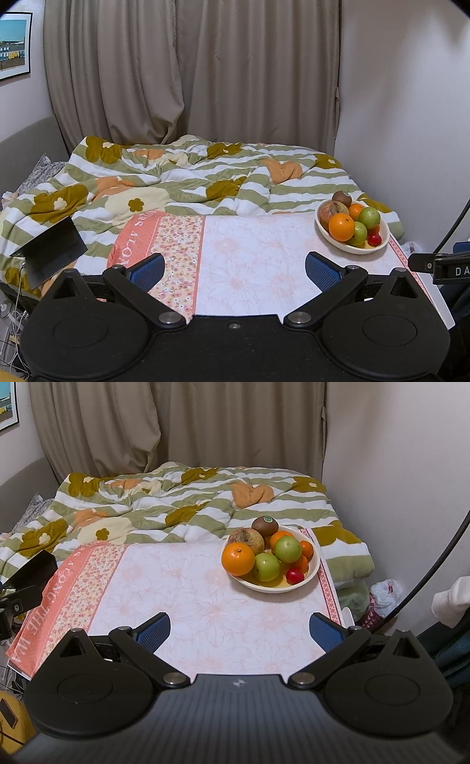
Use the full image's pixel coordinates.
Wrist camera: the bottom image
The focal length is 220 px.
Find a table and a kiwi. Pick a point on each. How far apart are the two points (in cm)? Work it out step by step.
Table: pixel (188, 593), depth: about 40.8 cm
Kiwi: pixel (264, 526), depth: about 45.3 cm
Gap across the image: about 20.3 cm
Depth gap = 45.3 - 40.8 = 4.5 cm
Distance = sqrt(gap across the image^2 + depth gap^2) = sqrt(20.3^2 + 4.5^2) = 20.8 cm
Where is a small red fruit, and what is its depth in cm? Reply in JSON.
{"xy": [295, 575], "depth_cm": 40.3}
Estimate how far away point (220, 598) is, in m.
0.403
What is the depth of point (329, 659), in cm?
6.6
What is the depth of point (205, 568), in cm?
45.6
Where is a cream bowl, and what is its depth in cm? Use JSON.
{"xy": [311, 575], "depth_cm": 39.2}
